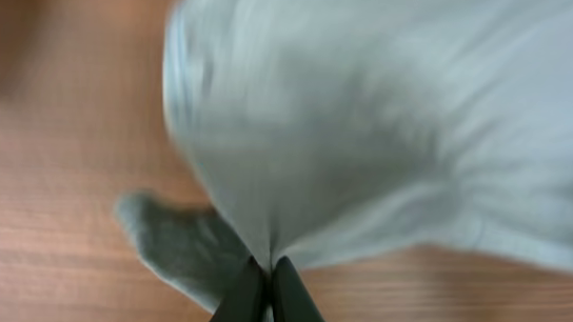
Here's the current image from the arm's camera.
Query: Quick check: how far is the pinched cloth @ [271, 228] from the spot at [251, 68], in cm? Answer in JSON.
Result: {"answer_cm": 11.4}
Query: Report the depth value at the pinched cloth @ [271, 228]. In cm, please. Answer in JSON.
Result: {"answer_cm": 25.0}
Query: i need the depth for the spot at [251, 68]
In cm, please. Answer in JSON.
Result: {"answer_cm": 21.1}
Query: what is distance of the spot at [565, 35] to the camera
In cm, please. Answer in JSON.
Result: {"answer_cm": 26.5}
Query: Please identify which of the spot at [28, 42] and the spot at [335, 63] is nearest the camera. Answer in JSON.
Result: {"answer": "spot at [28, 42]"}
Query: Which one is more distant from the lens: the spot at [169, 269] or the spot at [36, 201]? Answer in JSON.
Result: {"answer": "spot at [169, 269]"}
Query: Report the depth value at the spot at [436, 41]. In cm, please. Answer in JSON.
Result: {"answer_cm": 23.9}
